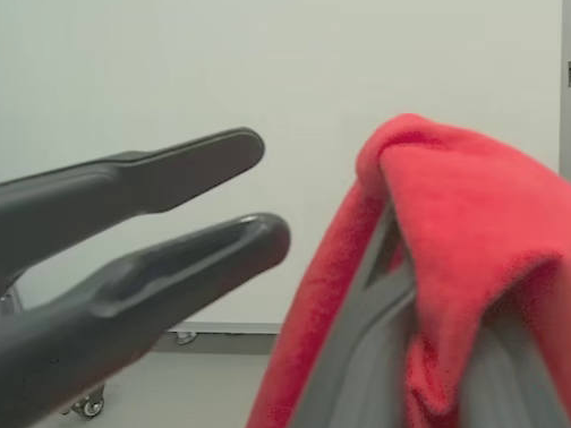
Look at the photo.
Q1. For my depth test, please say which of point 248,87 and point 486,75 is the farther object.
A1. point 248,87

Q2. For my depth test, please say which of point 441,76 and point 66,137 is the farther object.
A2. point 66,137

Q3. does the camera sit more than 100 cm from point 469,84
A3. nope

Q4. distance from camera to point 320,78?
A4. 79.0 cm

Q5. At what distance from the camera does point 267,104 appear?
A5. 83.1 cm

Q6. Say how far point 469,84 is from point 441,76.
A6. 4.1 cm

